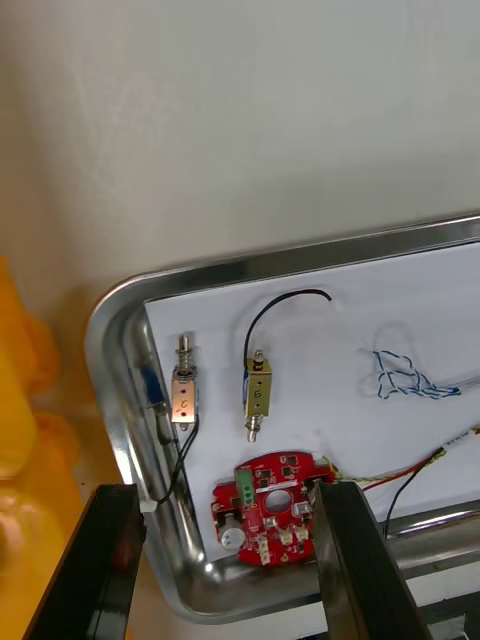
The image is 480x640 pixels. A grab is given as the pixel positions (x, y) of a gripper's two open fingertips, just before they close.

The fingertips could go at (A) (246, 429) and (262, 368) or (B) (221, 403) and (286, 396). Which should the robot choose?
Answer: B

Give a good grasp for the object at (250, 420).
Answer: [[224, 394], [283, 389]]

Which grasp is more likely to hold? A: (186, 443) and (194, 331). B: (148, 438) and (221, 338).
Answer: A

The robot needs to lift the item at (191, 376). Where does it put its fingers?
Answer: [[179, 329], [187, 444]]

